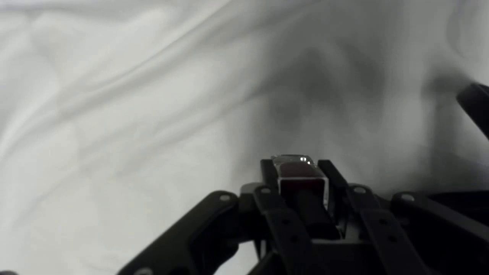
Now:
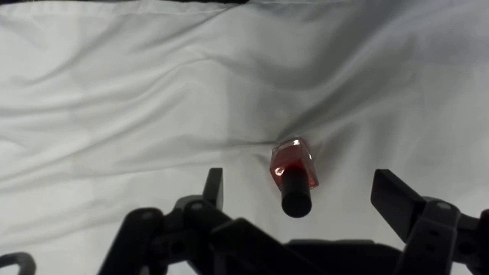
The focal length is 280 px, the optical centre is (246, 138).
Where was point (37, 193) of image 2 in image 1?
[191, 77]
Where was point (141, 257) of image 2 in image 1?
on the gripper
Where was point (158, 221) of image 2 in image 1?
on the gripper
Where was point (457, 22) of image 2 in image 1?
out of view
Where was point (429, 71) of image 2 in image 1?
out of view
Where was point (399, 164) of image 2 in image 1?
out of view
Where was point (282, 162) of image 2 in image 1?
moved
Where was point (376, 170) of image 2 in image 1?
on the gripper
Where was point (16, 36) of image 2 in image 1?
out of view
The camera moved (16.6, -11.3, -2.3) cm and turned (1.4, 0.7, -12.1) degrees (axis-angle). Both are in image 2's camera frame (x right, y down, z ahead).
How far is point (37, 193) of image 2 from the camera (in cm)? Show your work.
Same point in image 1: (191, 77)
Lens distortion: small
Corrected for the turn = (191, 77) rotated by (-1.4, -0.7, 12.1) degrees = (201, 73)
Disparity in x = 201 − 37 = 164 px
Pixels from centre = 201 − 246 = -45 px
Depth = (focal length × move right − pixels from centre × move ahead) ÷ disparity = (280 × 16.6 − (-45) × (-2.3)) ÷ 164 = (4648 − 103.5) ÷ 164 = 4544.5 ÷ 164 = 27.7 cm
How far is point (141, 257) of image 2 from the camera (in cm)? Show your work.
Same point in image 1: it moves with the camera, so can't triangulate
Estimated depth ≈ 8.6 cm
